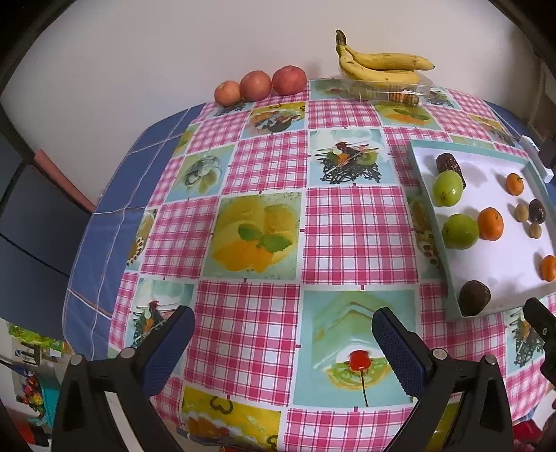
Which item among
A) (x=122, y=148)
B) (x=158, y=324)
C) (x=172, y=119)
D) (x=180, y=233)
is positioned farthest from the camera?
(x=122, y=148)

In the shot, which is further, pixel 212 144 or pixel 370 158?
pixel 212 144

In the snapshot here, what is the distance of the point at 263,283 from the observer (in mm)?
222

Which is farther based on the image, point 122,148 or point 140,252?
point 122,148

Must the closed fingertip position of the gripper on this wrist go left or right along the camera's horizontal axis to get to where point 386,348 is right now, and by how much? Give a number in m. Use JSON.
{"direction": "right", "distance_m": 0.050}

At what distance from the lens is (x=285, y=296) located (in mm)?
211

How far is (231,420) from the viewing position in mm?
158

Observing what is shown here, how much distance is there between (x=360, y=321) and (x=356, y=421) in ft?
0.329

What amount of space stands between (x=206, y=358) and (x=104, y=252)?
32.4 centimetres

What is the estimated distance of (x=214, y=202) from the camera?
0.291 meters

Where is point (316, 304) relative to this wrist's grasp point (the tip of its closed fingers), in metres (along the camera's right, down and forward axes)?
(0.034, 0.023, 0.069)

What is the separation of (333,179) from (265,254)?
12.8cm

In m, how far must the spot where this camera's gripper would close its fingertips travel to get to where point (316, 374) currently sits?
0.097

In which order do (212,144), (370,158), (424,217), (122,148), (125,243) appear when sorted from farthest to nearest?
(122,148)
(212,144)
(125,243)
(370,158)
(424,217)

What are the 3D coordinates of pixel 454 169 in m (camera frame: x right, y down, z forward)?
(0.220, -0.096, 0.192)

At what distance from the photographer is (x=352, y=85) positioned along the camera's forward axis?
296mm

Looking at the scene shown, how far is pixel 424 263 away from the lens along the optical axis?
18.8 cm

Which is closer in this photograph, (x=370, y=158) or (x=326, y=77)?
(x=370, y=158)

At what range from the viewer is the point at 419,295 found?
17.6cm

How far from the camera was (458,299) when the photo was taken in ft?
0.496

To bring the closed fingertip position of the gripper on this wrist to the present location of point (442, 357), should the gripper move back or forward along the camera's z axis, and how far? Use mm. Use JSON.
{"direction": "back", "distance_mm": 74}

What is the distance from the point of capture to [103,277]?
0.295 m

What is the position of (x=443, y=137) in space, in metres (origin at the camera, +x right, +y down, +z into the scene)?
(0.266, -0.176, 0.242)

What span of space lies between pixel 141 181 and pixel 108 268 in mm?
207

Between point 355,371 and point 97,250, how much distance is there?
1.675 feet

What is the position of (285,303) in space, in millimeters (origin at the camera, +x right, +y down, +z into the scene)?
(4, 59, 207)

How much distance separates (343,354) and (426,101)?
1.598 ft
